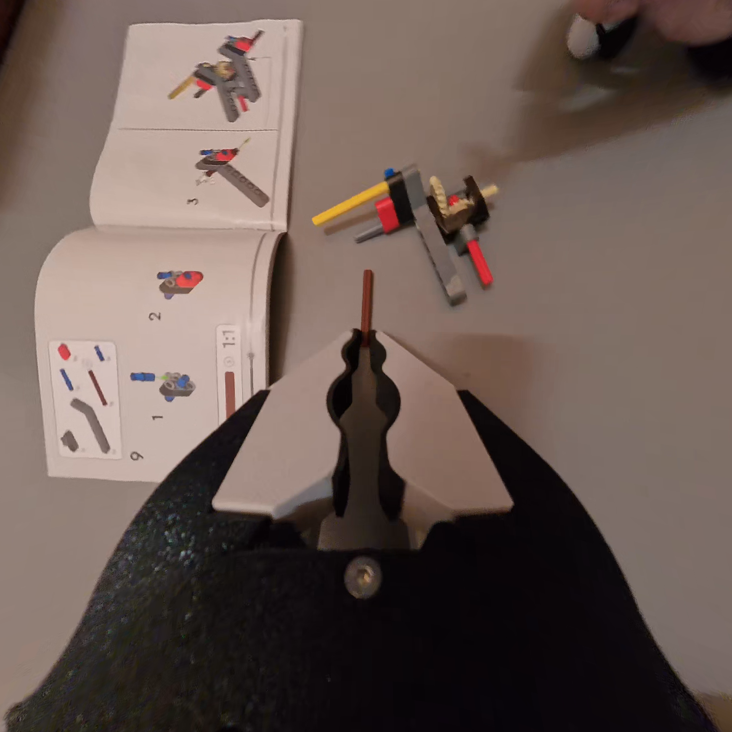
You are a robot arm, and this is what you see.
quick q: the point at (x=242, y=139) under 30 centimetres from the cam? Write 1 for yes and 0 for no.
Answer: 1
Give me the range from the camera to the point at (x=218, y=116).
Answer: 17.5 centimetres
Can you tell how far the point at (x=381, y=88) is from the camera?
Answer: 17.7 centimetres
